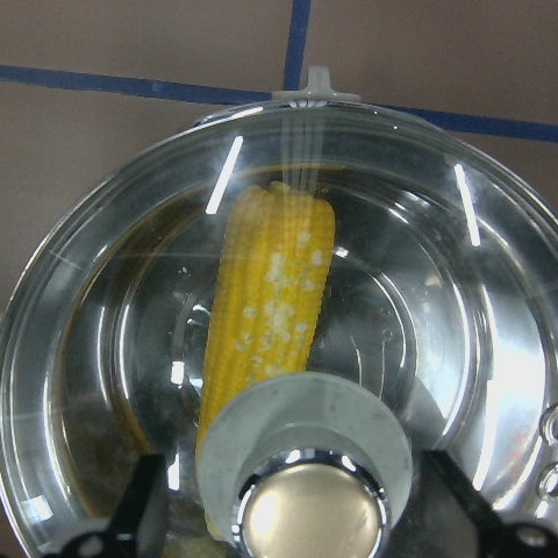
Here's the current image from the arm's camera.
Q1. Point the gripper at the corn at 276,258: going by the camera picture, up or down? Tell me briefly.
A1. Up, in the camera frame.

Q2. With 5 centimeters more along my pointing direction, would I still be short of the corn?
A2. yes

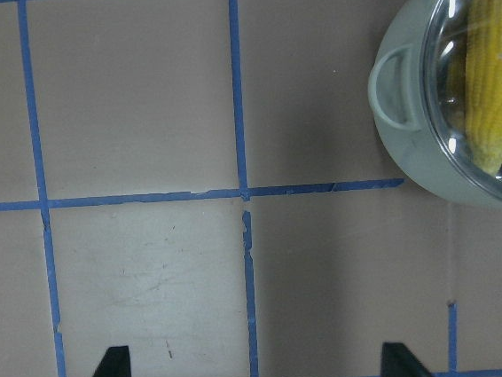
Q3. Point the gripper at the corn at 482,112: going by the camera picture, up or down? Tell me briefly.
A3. Up, in the camera frame.

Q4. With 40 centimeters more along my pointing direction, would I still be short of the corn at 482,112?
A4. no

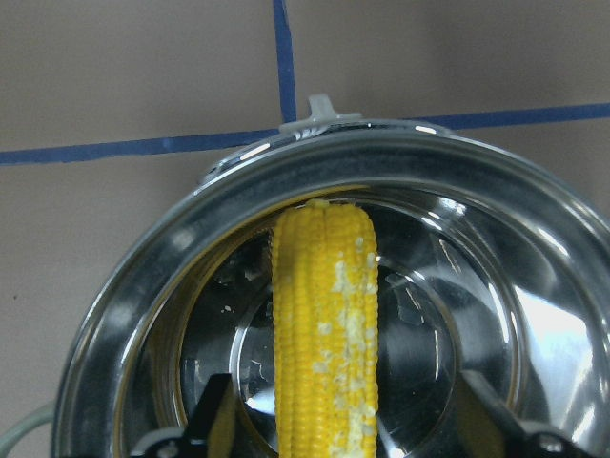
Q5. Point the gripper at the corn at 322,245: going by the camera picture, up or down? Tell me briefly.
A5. Up, in the camera frame.

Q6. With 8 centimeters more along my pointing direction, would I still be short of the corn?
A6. no

